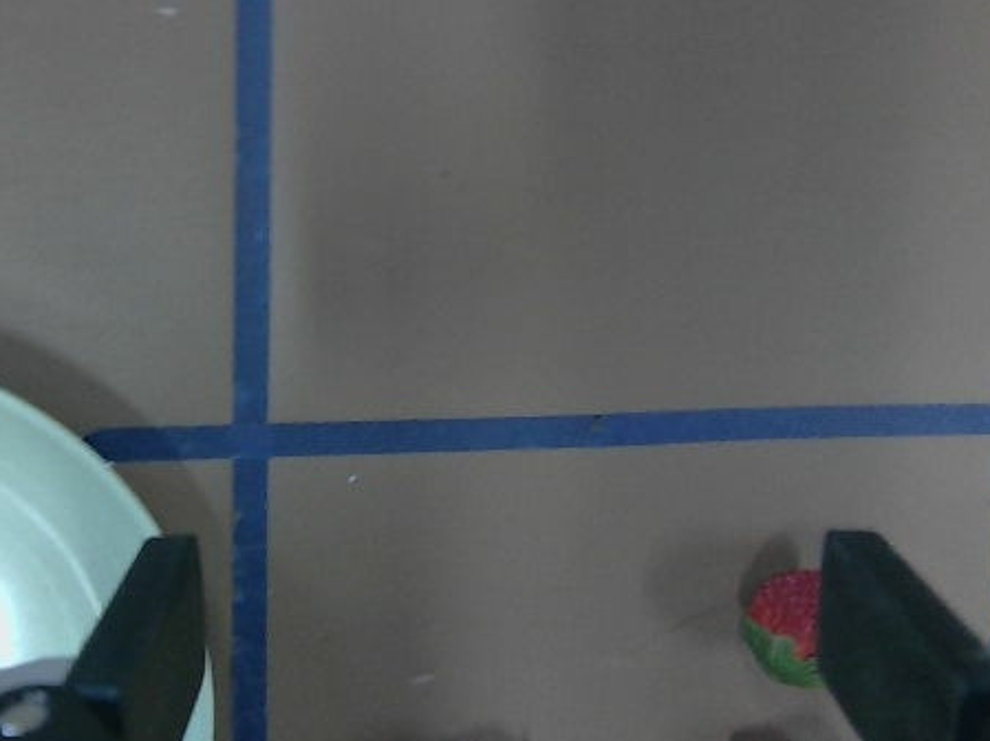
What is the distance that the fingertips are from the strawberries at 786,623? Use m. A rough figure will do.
0.17 m
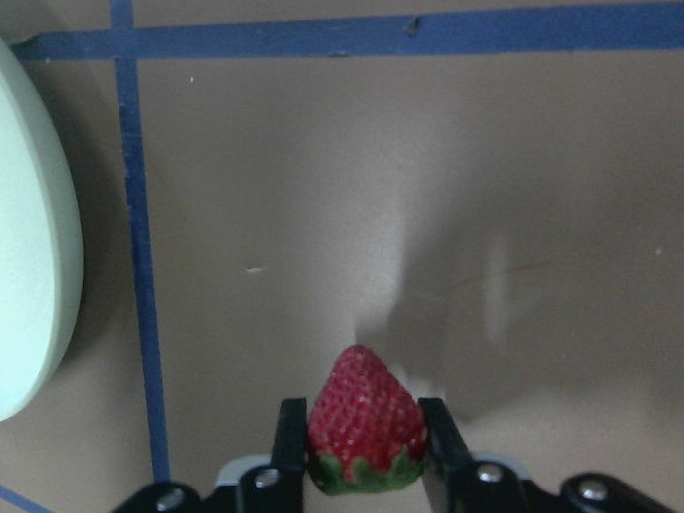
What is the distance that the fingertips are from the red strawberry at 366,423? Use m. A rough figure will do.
0.03 m
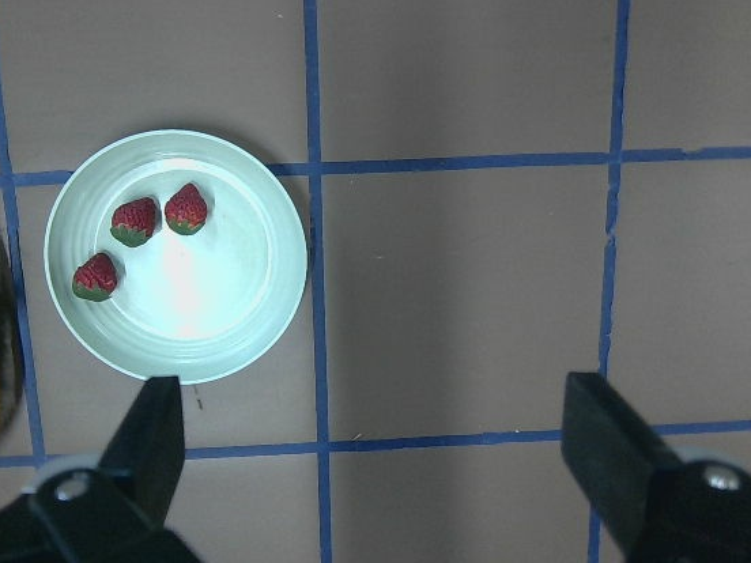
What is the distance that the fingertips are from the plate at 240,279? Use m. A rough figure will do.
0.36 m
